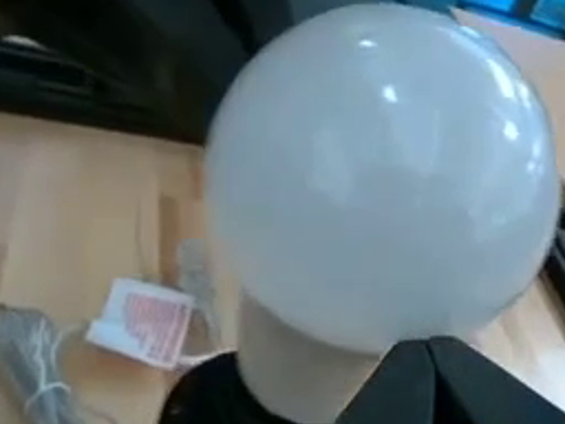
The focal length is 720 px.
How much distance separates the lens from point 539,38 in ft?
3.576

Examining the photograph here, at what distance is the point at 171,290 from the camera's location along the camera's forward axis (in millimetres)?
472

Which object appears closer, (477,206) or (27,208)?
(477,206)

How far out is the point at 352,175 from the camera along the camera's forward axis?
0.105 m

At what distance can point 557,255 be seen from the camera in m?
0.616

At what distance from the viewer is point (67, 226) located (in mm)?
496

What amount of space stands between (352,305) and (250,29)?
66mm

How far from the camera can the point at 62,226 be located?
0.495 m

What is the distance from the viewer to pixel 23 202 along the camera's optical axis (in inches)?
19.75

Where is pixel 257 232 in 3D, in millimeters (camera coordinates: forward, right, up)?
(112, -3, -3)

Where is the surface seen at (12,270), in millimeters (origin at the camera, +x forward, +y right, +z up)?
(453, -159, -36)

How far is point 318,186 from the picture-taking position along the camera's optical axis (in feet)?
0.349

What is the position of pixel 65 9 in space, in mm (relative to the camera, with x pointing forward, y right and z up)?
(160, -45, 42)

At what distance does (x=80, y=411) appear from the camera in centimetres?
38.7

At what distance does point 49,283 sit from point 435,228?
15.19 inches

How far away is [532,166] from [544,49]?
1.042m

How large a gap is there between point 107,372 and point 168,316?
0.052 meters

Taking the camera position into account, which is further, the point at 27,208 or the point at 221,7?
the point at 27,208

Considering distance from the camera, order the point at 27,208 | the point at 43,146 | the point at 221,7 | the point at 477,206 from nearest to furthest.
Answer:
the point at 477,206, the point at 221,7, the point at 27,208, the point at 43,146

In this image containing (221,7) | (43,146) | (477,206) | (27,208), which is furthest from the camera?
(43,146)

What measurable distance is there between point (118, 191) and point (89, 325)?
130 millimetres

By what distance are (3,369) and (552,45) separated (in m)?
0.961
